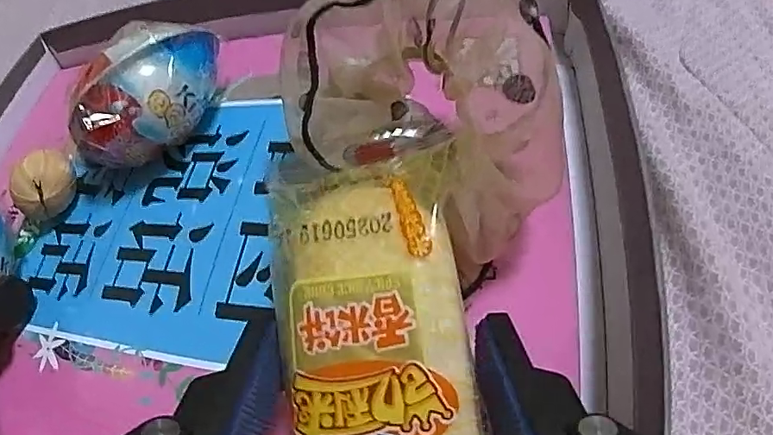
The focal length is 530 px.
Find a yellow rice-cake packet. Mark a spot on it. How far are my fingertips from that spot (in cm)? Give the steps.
Where the fingertips would meet: at (387, 337), depth ≈ 12.9 cm
Yellow rice-cake packet: at (371, 314), depth ≈ 10.7 cm
Forward = object depth - fingertip depth = 10.7 - 12.9 = -2.2 cm
Right of the fingertips ≈ -0.4 cm
Down from the fingertips ≈ -1.1 cm
Distance = √(forward² + right² + down²) = √((-2.2)² + (-0.4)² + (-1.1)²) = 2.5 cm
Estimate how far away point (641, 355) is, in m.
0.112
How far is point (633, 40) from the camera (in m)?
0.199
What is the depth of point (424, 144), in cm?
13.1
